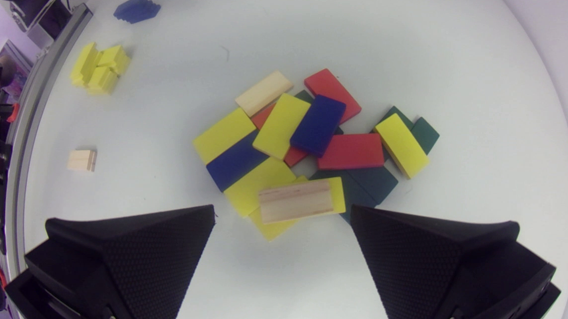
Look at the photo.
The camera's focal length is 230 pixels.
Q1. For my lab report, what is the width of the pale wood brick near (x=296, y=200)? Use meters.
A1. It measures about 0.019 meters.

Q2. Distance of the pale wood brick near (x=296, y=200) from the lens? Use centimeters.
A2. Around 12.4 centimeters.

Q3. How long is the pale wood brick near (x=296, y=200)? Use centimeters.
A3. I'd guess 4.0 centimeters.

